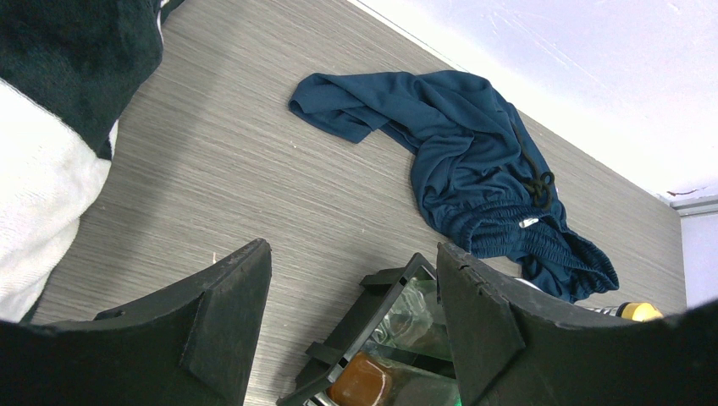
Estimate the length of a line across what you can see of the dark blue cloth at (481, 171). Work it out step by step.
True size ≈ 44.8 cm
Edges: (364, 74), (617, 284)
Apparent size = √((617 - 364)² + (284 - 74)²) = 329 px
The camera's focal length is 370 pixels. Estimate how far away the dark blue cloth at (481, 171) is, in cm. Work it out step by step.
Distance from the camera = focal length × true size / apparent size = 370 × 44.8 / 329 = 50.4 cm
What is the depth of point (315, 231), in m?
0.393
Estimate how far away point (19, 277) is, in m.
0.190
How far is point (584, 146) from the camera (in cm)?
65.7
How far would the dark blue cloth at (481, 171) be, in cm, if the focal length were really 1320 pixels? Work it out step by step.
Distance from the camera = focal length × true size / apparent size = 1320 × 44.8 / 329 = 179.7 cm
